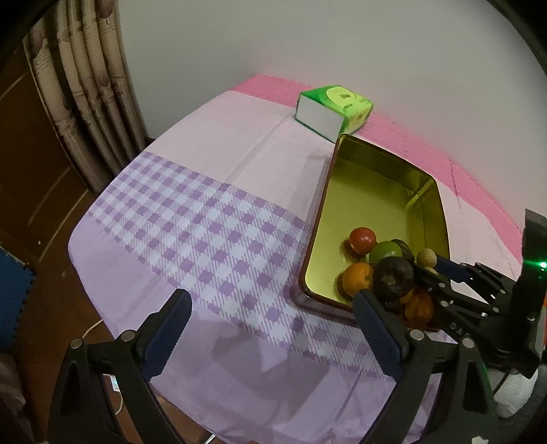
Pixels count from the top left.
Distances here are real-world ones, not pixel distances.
dist the spot at pixel <357, 286> to the spot at pixel <208, 67>: 708 mm
camera proximity the spot at pixel <208, 67> vs the spot at pixel <421, 254>: The spot at pixel <421, 254>
farther one between the spot at pixel <444, 193> and the spot at pixel <328, 276>: The spot at pixel <444, 193>
further back: the spot at pixel <357, 286> or the spot at pixel <320, 254>: The spot at pixel <320, 254>
the spot at pixel <299, 386> range from camera: 161 mm
the spot at pixel <328, 276> → the spot at pixel <444, 193> length: 331 mm
